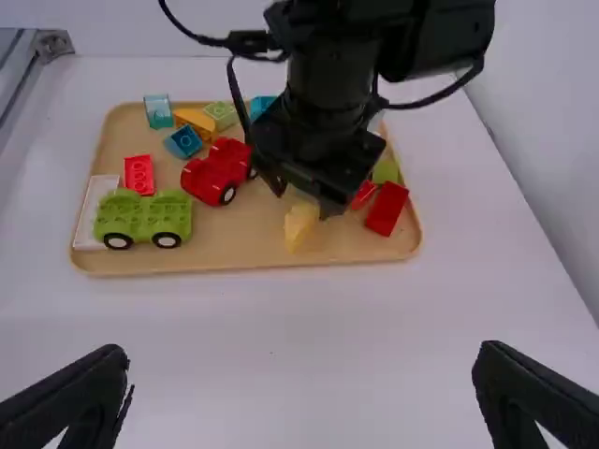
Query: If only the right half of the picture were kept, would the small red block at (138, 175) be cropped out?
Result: yes
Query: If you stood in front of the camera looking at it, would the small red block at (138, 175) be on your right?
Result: yes
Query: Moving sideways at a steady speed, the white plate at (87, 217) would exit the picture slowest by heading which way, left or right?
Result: right
